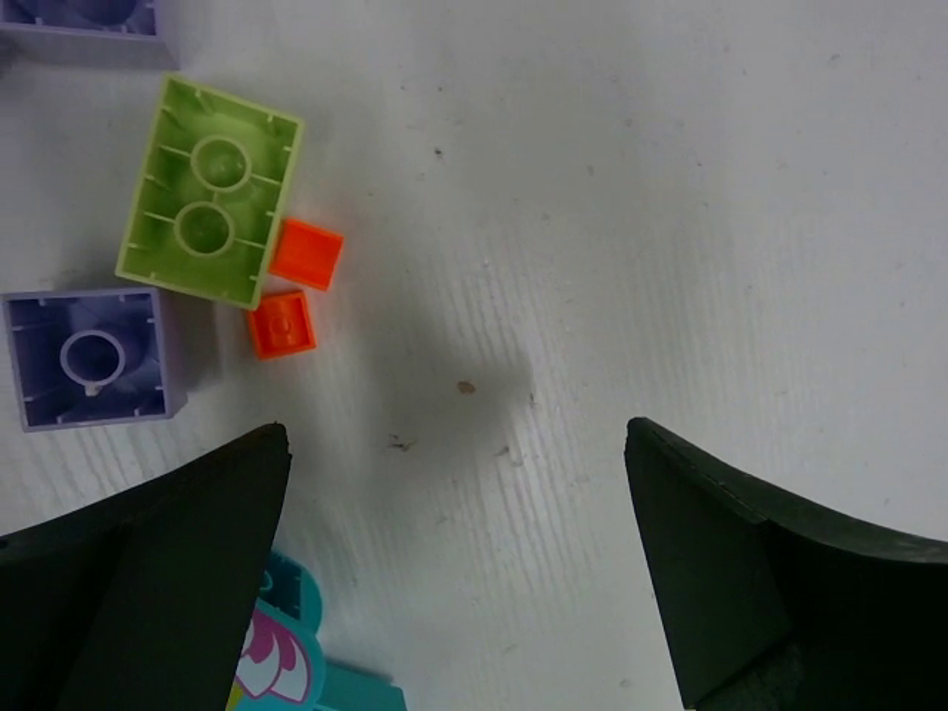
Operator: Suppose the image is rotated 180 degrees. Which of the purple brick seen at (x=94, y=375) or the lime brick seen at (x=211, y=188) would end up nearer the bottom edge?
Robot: The lime brick
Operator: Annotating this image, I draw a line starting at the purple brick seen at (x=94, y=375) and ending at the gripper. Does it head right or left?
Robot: Right
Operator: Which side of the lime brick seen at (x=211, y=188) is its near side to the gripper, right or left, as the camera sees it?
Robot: Right
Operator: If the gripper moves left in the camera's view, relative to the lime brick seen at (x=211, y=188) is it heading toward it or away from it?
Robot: Toward it
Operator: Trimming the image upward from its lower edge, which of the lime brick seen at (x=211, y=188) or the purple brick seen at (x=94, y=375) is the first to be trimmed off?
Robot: The purple brick
